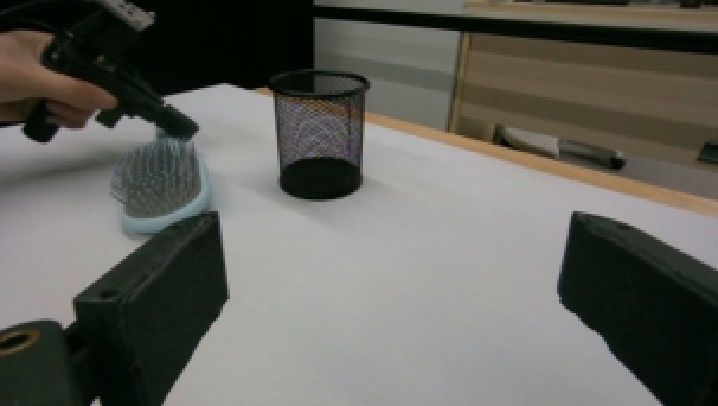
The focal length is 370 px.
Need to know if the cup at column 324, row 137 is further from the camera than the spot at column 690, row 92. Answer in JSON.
{"answer": false}
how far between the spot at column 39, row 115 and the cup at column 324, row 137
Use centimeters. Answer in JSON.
{"answer_cm": 28.4}
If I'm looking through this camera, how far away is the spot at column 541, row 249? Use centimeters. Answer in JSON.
{"answer_cm": 28.0}
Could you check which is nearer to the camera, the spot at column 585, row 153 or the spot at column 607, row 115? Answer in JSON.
{"answer": "spot at column 607, row 115"}
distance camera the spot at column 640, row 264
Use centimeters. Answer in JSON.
{"answer_cm": 7.0}
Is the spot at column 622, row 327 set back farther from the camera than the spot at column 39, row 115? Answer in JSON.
{"answer": false}
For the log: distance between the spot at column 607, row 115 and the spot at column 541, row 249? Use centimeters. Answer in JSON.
{"answer_cm": 121.6}
